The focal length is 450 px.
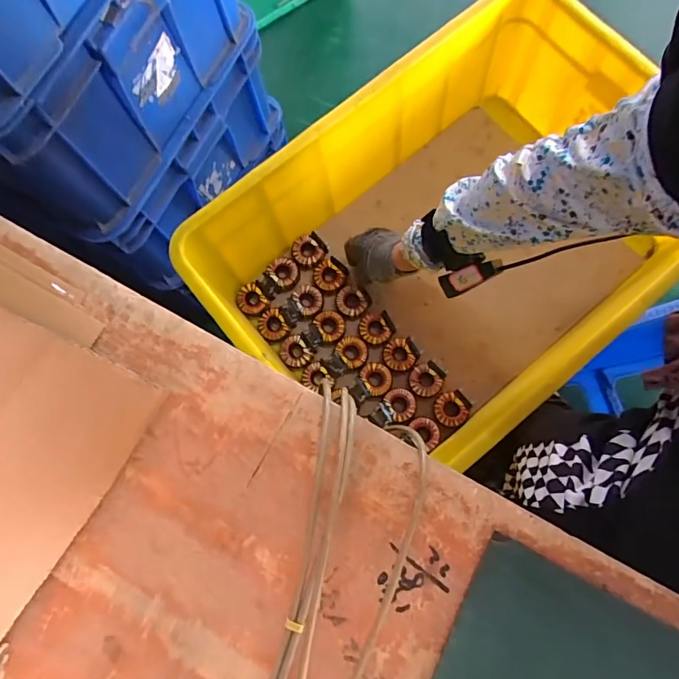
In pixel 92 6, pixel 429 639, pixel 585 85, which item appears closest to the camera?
pixel 429 639

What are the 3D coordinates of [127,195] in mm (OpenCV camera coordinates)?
(-274, -187, 612)

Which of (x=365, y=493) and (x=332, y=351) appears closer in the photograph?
(x=365, y=493)

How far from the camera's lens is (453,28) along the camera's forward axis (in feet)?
1.89

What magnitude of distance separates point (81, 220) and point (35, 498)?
508mm

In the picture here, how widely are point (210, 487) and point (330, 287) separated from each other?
0.50 m

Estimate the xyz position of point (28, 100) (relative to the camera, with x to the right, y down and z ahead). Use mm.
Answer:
(-282, -216, 435)

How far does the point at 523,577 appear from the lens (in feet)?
0.63

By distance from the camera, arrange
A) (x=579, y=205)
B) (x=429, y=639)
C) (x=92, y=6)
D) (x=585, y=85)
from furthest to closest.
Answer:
1. (x=585, y=85)
2. (x=92, y=6)
3. (x=579, y=205)
4. (x=429, y=639)

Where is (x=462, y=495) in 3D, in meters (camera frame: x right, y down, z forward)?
(0.058, 0.073, 0.206)

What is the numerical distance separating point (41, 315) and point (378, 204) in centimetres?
56.7

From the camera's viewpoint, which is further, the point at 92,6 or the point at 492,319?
the point at 492,319

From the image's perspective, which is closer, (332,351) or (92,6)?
(92,6)

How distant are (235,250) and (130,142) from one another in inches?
6.96

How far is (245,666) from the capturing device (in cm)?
19.5

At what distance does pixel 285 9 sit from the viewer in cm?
111.0

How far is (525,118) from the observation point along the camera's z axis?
724 millimetres

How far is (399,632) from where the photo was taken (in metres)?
0.19

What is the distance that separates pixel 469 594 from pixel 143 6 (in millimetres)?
617

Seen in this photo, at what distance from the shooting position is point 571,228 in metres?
0.37

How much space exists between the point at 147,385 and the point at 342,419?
0.297ft

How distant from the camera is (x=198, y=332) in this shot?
0.24 meters

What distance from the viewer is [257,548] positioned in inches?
8.16
